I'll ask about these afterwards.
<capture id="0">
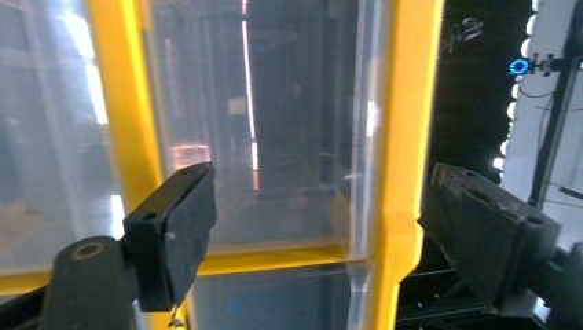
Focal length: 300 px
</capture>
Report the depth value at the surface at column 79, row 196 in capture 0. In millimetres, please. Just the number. 98
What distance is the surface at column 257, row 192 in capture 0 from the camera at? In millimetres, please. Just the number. 124
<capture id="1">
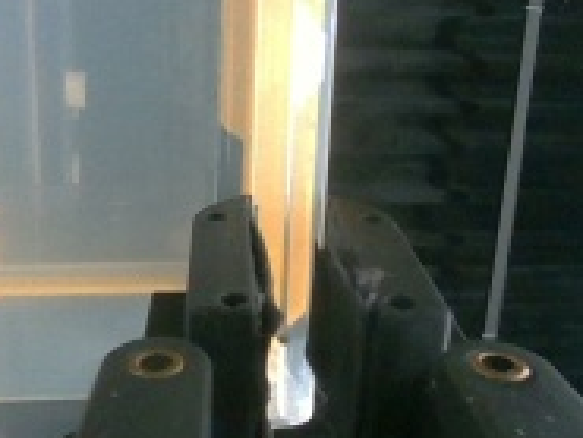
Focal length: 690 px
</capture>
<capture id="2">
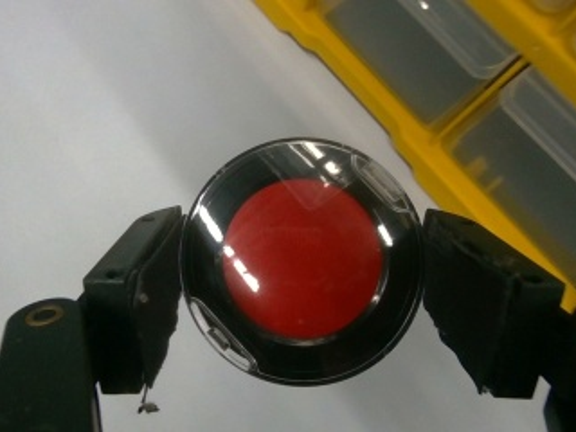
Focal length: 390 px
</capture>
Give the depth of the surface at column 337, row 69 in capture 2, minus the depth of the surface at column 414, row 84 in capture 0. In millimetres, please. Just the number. 160
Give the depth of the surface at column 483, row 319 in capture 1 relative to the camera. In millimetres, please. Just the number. 2478
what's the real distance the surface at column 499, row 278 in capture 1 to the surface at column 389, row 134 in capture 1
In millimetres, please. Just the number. 650
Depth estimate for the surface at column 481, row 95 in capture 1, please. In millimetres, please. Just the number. 2270
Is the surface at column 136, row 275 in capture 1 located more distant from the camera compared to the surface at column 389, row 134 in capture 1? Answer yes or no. no
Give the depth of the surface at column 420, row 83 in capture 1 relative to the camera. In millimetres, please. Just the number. 2232
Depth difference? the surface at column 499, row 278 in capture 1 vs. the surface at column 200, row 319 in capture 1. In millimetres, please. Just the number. 2354
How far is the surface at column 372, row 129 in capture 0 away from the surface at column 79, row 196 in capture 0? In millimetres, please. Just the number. 104
